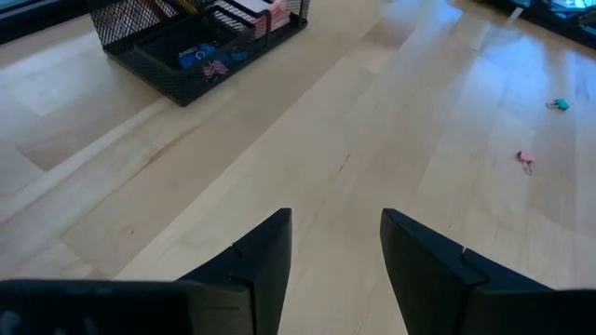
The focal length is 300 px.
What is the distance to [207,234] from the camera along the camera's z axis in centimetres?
20.6

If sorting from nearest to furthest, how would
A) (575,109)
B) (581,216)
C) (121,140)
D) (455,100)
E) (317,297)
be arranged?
(317,297), (121,140), (581,216), (455,100), (575,109)

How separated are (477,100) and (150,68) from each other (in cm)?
36.3

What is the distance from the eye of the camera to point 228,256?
0.070 metres

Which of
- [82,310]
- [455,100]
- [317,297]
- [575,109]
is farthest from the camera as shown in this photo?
[575,109]

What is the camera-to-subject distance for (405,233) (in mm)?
81

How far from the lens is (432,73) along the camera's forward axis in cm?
37.9

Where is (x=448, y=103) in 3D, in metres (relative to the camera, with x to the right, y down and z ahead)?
(0.172, -0.079, 0.349)

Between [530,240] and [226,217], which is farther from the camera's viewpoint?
[530,240]

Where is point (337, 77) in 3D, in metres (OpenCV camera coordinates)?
(0.041, -0.104, 0.336)

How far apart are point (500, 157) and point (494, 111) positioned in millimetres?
77

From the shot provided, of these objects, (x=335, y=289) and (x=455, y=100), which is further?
(x=455, y=100)

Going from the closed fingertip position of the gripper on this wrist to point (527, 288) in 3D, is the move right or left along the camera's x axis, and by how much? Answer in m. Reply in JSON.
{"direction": "right", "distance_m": 0.027}

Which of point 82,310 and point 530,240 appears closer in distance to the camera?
point 82,310

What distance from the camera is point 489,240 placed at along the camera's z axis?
0.822 feet

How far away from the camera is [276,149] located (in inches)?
10.27

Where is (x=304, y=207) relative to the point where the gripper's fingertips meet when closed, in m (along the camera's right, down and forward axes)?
(-0.008, 0.009, 0.124)

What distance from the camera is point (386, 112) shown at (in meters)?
0.318

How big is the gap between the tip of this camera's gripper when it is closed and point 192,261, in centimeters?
12.3

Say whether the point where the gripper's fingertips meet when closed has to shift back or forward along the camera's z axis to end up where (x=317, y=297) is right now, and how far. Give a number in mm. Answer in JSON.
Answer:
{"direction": "forward", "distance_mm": 87}

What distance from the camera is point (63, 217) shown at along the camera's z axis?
0.194m

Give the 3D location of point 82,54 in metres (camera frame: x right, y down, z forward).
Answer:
(-0.205, -0.110, 0.280)

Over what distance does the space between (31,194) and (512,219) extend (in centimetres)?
37.8

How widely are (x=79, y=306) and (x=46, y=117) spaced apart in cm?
26.9

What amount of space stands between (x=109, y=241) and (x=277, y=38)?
0.268 meters

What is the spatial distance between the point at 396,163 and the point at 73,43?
0.328 meters

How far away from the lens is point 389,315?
200mm
